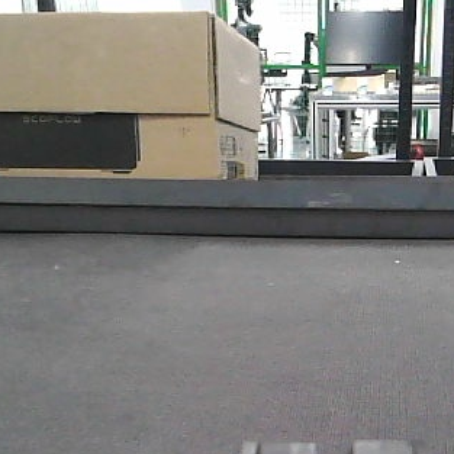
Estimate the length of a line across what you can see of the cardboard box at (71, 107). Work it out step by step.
Actual span ≈ 20.8 cm
Edges: (71, 13), (71, 174)
Span in the image = 174 - 13 = 161 px
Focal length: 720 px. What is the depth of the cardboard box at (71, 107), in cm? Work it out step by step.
Distance from the camera = focal length · actual span / span in the image = 720 · 20.8 / 161 = 93.0 cm
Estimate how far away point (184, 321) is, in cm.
66.6
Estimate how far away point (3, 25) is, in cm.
95.2
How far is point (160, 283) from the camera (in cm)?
77.8
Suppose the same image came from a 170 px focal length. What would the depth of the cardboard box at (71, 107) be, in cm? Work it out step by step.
Distance from the camera = focal length · actual span / span in the image = 170 · 20.8 / 161 = 22.0 cm
